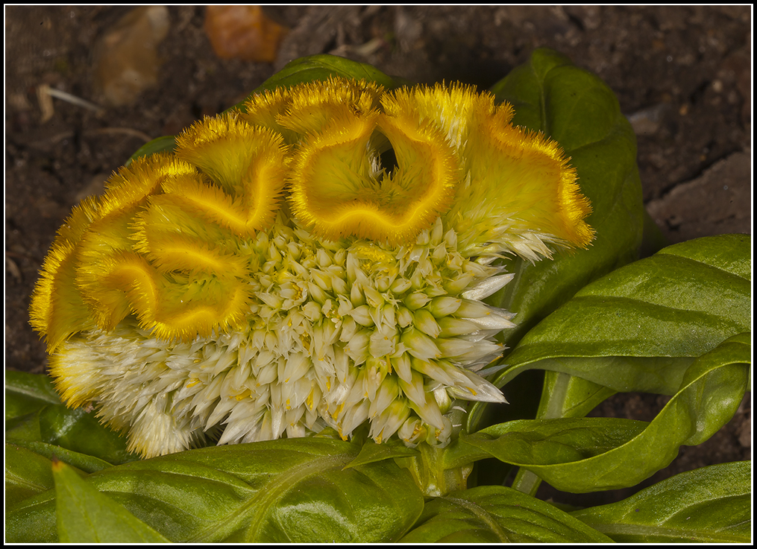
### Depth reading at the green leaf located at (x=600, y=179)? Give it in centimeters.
14 centimeters

